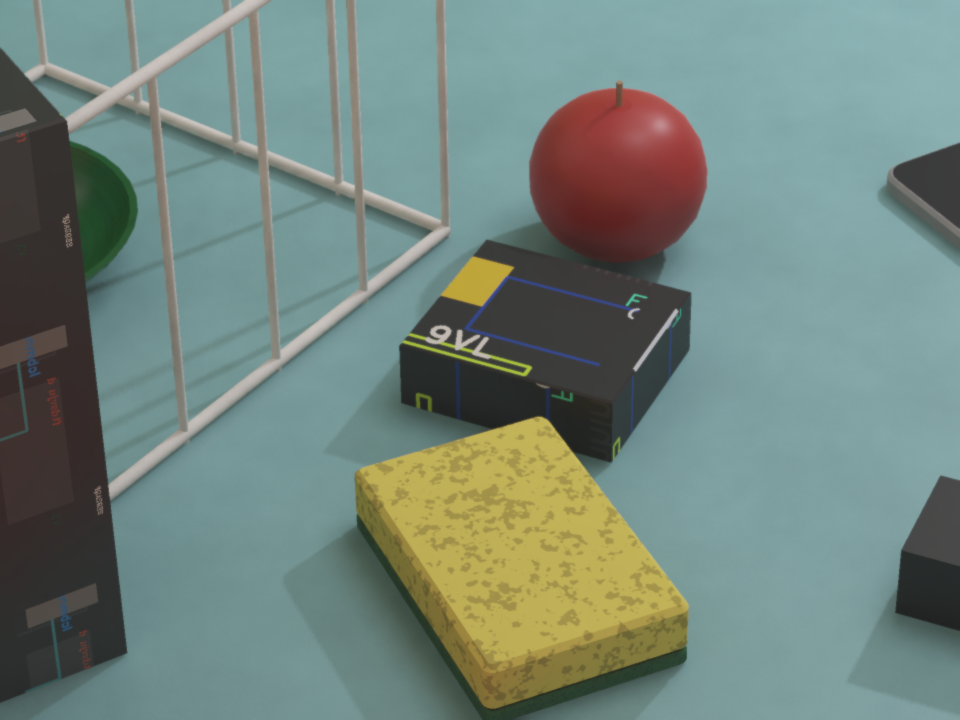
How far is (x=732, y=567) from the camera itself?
1018mm

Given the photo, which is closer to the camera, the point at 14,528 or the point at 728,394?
the point at 14,528

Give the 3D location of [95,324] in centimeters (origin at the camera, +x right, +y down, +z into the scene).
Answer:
(-14.5, -1.3, 113.4)

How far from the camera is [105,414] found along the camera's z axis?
1.090 meters

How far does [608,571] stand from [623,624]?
2.6cm

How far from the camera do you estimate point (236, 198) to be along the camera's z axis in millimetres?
1201

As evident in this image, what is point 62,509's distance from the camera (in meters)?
0.938

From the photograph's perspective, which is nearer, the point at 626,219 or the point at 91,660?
the point at 91,660

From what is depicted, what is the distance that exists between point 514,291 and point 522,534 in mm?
135

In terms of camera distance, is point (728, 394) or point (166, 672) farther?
point (728, 394)

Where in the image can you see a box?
(546, 347)

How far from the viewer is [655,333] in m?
1.078

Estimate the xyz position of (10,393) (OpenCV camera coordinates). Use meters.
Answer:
(-0.141, 0.010, 0.903)

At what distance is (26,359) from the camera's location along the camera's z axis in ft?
2.952

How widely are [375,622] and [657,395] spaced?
15.6 centimetres

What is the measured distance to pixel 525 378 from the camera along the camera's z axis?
1.058 metres

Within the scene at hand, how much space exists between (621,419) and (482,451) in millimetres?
59

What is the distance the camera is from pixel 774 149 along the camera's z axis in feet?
4.017
